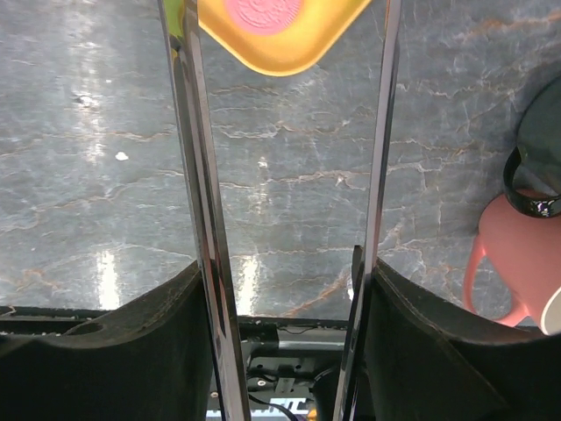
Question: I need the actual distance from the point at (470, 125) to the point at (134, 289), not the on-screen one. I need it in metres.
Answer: 0.301 m

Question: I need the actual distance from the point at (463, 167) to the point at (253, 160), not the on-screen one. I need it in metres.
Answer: 0.166 m

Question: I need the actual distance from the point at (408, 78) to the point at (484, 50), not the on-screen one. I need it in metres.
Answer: 0.053 m

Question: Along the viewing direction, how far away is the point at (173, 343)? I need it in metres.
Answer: 0.083 m

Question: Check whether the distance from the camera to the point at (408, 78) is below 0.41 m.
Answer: yes

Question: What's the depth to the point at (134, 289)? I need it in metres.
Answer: 0.327 m

